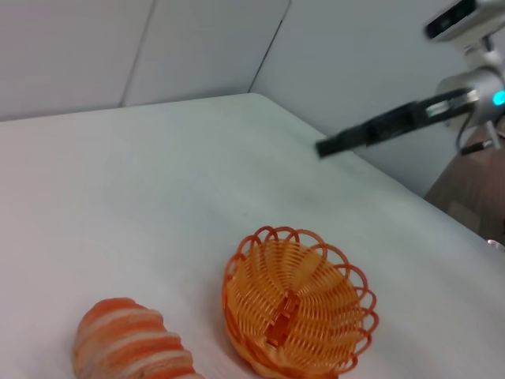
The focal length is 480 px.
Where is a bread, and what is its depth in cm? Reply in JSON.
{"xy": [131, 344], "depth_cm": 27.0}
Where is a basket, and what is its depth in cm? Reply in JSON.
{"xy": [325, 290], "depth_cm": 42.8}
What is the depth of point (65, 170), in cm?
45.4
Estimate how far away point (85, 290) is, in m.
0.347
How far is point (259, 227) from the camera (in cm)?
52.4
